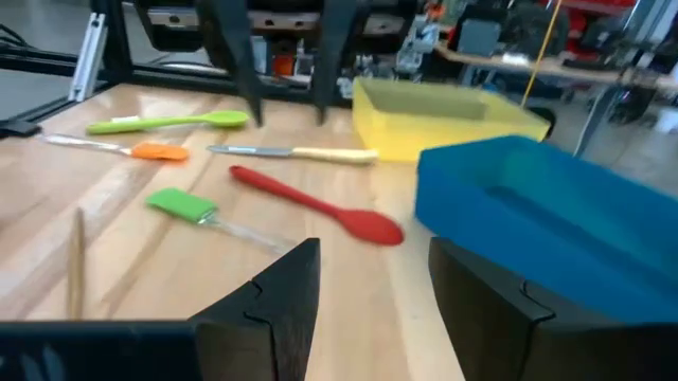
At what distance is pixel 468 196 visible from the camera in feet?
0.942

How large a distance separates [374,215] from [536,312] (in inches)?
11.08

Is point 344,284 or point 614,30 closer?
point 344,284

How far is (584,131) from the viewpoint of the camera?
2632 mm

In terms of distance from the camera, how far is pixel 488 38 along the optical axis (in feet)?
6.486

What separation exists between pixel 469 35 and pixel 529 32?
614mm

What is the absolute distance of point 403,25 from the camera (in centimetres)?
24.9

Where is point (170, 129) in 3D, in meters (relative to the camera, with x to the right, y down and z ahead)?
(-0.232, -0.084, 0.464)

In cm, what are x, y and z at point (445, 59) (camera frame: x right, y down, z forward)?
(65.9, -83.0, 215.1)

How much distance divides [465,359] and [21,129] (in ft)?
1.716

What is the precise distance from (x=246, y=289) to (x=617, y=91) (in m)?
3.279

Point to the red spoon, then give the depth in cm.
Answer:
(319, 206), 34.6 cm

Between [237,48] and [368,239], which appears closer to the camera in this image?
[237,48]

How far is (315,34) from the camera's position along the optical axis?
240 millimetres

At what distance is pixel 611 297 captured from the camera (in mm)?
211

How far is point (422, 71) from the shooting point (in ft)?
7.047

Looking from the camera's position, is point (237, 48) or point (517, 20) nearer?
point (237, 48)

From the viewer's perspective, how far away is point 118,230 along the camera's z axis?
0.284 metres
